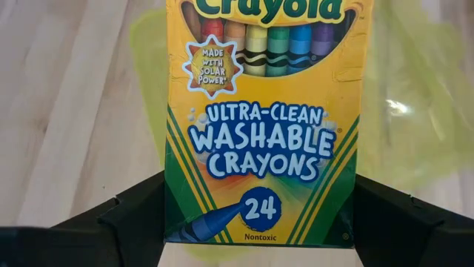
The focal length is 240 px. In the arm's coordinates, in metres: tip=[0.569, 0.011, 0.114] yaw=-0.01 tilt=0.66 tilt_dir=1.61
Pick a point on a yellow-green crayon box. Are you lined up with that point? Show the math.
Yellow-green crayon box: at (264, 127)
Spot straight below the gripper: (257, 175)
Error right in the picture ≈ 0.001 m
Error up in the picture ≈ 0.013 m
Picture right, in the arm's axes = (cos(yaw), sin(yaw)) = (cos(-0.01), sin(-0.01)) = (1.000, -0.010)
Picture up, in the arm's axes = (-sin(yaw), cos(yaw)) = (0.010, 1.000)
Move = error right · picture right + error up · picture up = 0.001 · (1.000, -0.010) + 0.013 · (0.010, 1.000) = (0.001, 0.013) m
New position = tip + move = (0.569, 0.011) + (0.001, 0.013) = (0.570, 0.024) m
Distance to move = √(0.001² + 0.013²) = 0.013 m
Lined up (within 0.02 m)? 0.013 < 0.02, so yes
